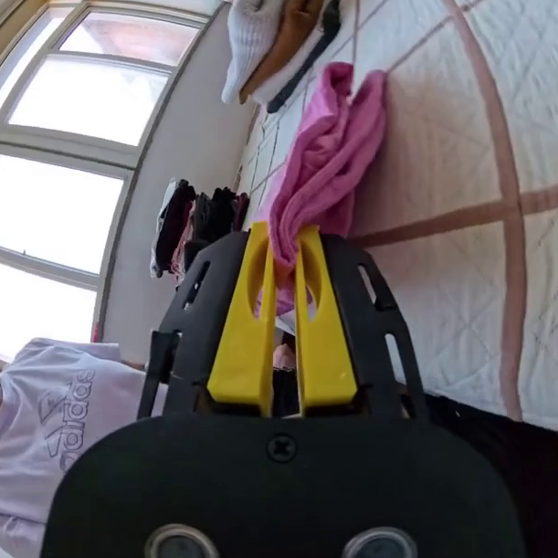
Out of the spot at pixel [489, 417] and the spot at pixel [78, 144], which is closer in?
The spot at pixel [489, 417]

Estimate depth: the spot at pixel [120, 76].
117.2 cm

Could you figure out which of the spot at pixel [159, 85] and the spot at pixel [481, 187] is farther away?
The spot at pixel [159, 85]

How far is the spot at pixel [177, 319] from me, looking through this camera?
7.8 cm

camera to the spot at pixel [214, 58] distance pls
114.7 cm

